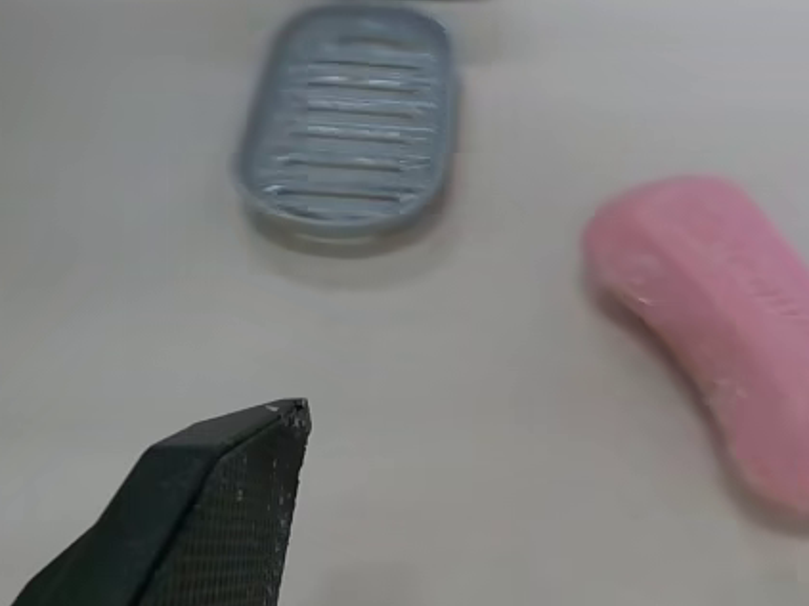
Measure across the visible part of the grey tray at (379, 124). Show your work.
Physical span: about 5.9 cm
Opposite edges: (248, 115), (453, 130)
Span in pixels = sqrt((453 - 248)^2 + (130 - 115)^2) = 206 px
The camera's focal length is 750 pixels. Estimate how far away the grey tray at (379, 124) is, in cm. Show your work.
Distance from the camera = focal length * physical span / span in pixels = 750 * 5.9 / 206 = 21.5 cm
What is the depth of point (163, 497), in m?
0.067
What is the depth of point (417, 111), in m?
0.225
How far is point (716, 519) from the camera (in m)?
0.146
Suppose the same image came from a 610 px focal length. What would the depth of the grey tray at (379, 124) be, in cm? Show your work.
Distance from the camera = focal length * physical span / span in pixels = 610 * 5.9 / 206 = 17.5 cm
